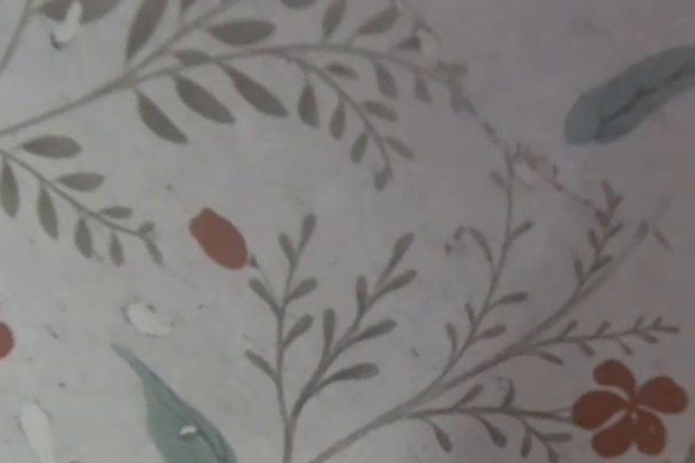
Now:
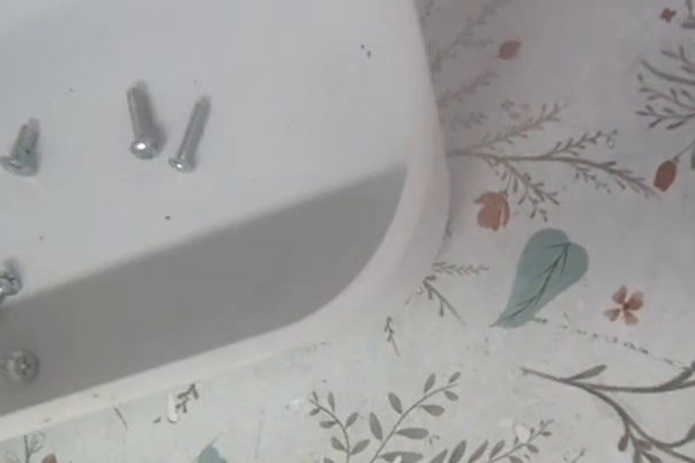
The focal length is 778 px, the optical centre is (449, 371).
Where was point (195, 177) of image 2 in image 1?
out of view
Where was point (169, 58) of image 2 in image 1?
out of view
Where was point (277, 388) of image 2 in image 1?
out of view
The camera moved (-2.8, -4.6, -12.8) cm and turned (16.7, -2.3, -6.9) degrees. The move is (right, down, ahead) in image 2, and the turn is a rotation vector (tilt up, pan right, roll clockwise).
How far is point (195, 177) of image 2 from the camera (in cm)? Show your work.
Match in image 1: out of view, so can't triangulate
Estimated depth ~ 26.7 cm
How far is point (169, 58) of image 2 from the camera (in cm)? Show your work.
Match in image 1: out of view, so can't triangulate
Estimated depth ~ 27.0 cm
